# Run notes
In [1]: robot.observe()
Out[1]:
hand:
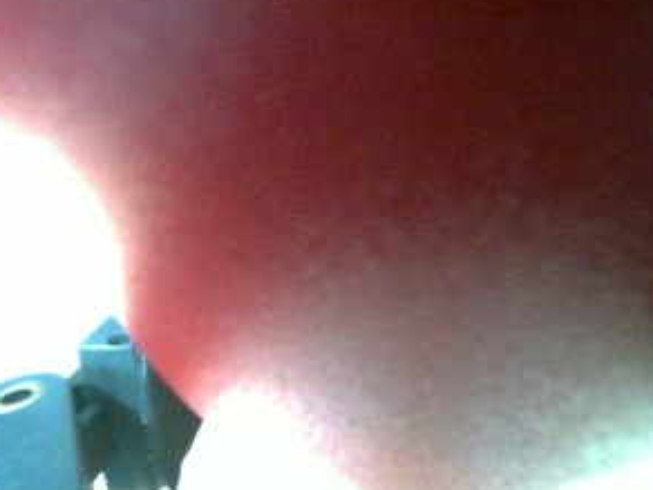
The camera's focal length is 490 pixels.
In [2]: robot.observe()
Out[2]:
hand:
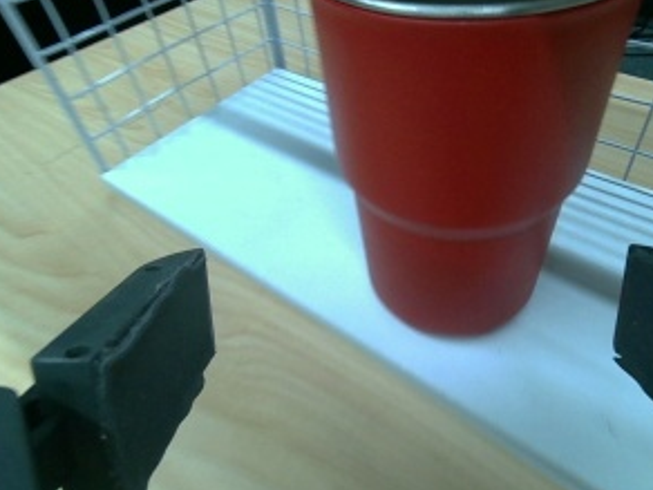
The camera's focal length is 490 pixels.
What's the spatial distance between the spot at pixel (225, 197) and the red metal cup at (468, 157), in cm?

18.4 centimetres

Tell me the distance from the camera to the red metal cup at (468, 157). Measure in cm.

12.0 centimetres

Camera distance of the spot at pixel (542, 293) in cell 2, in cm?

20.0 centimetres

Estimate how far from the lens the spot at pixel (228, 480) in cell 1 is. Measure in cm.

17.3 centimetres

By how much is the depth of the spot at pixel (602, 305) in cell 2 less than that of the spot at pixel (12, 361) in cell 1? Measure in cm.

2.9 centimetres

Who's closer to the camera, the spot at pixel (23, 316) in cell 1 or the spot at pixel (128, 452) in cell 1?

the spot at pixel (128, 452) in cell 1

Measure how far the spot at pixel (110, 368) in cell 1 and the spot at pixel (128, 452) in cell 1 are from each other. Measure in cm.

1.5 centimetres

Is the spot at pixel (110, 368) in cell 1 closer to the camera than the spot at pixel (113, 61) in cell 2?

yes

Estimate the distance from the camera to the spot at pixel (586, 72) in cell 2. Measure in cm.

10.8 centimetres

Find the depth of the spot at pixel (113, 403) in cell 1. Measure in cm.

7.5 centimetres

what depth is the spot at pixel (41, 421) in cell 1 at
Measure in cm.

6.4 centimetres

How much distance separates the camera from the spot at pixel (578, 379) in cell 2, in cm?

17.3 centimetres

